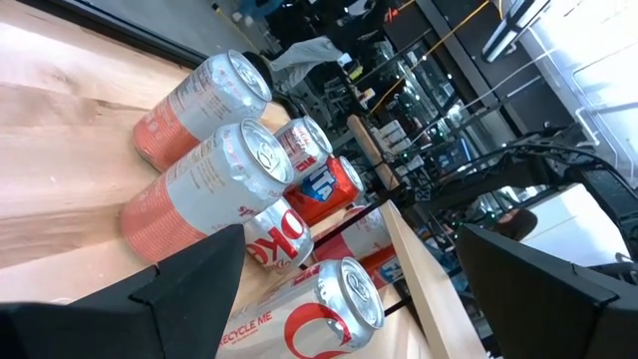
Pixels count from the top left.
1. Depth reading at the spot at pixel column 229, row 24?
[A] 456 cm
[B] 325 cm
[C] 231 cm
[B] 325 cm
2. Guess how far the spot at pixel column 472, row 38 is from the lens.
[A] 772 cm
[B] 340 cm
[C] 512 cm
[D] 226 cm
[B] 340 cm
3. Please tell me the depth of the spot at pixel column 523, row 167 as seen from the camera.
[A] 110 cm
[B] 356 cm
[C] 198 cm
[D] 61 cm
[D] 61 cm
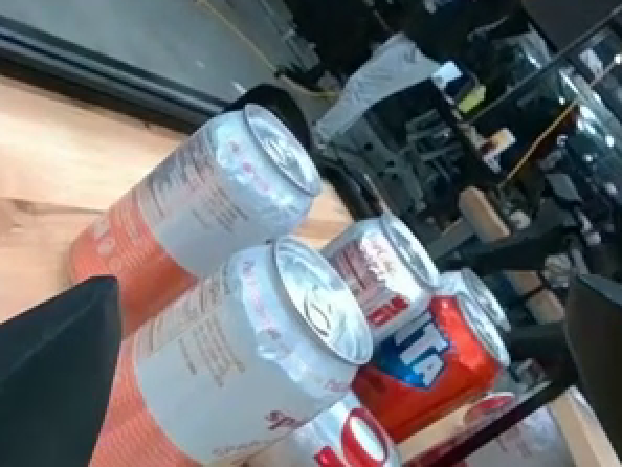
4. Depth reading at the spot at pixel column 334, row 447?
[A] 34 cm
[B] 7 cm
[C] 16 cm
[A] 34 cm
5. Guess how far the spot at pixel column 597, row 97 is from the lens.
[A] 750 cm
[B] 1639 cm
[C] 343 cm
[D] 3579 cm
[C] 343 cm
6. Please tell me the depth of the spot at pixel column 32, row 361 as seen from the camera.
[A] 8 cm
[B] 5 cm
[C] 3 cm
[A] 8 cm
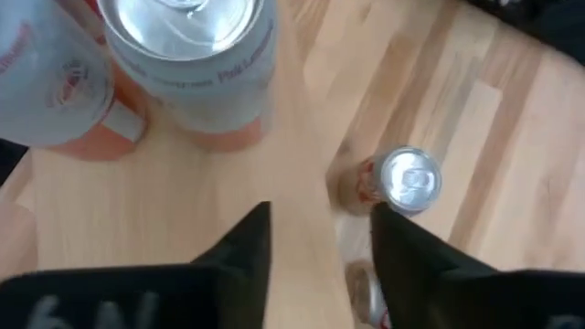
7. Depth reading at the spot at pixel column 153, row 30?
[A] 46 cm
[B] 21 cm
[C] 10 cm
[C] 10 cm
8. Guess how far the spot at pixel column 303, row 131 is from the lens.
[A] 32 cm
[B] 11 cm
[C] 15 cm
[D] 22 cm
[D] 22 cm
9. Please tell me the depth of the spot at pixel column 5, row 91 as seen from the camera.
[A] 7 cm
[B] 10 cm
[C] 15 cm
[B] 10 cm
